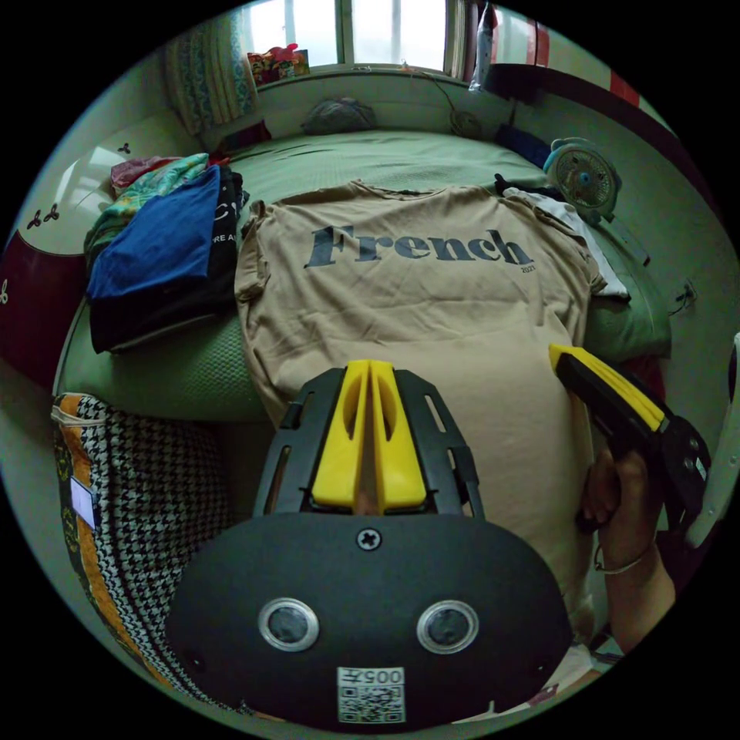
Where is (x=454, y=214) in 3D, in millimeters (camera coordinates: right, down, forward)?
(216, -422, 453)

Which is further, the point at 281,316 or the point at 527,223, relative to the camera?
the point at 527,223

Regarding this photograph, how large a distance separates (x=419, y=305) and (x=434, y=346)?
80 mm

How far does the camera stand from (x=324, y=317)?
0.354 m

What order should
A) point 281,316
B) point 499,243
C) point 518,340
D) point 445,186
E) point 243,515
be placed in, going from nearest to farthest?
point 518,340 < point 281,316 < point 499,243 < point 445,186 < point 243,515

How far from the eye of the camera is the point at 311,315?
358 mm

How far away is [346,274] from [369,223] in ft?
0.563

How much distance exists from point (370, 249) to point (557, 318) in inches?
16.20

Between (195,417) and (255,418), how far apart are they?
0.472 feet

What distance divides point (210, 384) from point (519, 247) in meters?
0.752

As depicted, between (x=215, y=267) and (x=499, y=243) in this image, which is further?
(x=499, y=243)

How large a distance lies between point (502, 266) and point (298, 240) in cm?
45.2

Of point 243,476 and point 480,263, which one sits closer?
point 480,263

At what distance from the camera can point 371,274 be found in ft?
1.236

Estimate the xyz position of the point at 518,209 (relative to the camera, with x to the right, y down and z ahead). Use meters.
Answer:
(0.437, -0.497, 0.442)

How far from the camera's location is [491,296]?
0.358m

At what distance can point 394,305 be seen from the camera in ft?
1.165

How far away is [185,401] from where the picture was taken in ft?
1.138

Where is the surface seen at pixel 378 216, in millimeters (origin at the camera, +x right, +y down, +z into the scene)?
(15, -379, 434)

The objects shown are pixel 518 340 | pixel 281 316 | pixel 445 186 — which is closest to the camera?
pixel 518 340

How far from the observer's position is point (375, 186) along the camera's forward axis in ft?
1.615

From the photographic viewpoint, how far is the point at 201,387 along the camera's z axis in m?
0.341

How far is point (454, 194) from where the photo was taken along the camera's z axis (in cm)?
46.0
